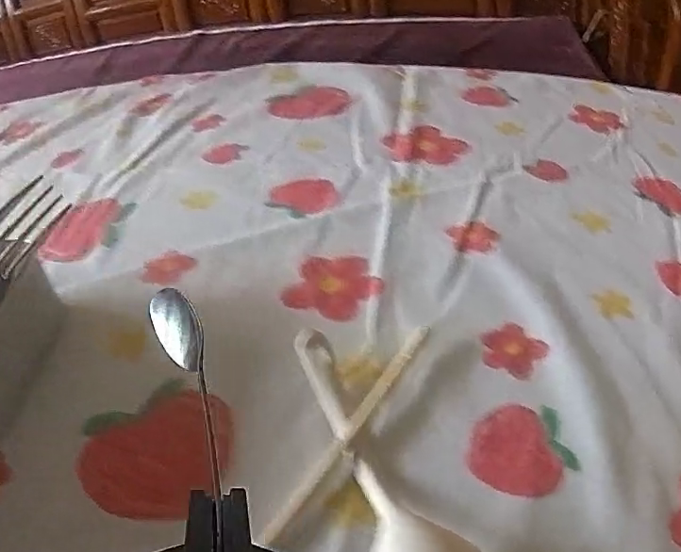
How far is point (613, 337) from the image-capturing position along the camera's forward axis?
29.5 cm

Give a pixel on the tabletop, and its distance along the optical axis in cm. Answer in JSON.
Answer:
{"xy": [598, 219], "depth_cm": 37.7}

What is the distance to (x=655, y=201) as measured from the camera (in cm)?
39.3

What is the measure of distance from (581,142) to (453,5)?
2.573 feet

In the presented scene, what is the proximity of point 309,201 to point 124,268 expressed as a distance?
0.137 meters

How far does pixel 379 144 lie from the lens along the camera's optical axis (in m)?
0.466

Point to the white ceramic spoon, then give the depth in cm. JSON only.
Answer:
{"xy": [409, 551], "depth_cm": 19.9}

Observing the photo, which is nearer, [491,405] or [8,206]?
[491,405]

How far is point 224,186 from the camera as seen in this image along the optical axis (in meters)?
0.436

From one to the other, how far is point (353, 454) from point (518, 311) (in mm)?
128

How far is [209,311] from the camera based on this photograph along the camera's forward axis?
330 mm

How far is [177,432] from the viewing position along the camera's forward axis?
0.265 m

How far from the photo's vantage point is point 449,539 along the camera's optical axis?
0.208 m

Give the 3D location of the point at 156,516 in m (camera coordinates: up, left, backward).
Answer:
(-0.105, 0.079, -0.230)

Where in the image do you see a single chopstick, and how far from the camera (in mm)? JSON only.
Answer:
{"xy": [352, 424], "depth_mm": 264}

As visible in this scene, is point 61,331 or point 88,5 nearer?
point 61,331

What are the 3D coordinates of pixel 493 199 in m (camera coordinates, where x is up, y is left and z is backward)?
(0.055, -0.108, -0.397)

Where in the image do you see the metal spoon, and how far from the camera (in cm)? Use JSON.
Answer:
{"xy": [188, 342], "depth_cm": 18.6}

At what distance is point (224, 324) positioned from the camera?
320 millimetres

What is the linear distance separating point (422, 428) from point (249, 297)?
0.434 feet

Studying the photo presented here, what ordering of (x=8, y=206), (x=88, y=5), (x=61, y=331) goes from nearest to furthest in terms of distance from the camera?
1. (x=61, y=331)
2. (x=8, y=206)
3. (x=88, y=5)
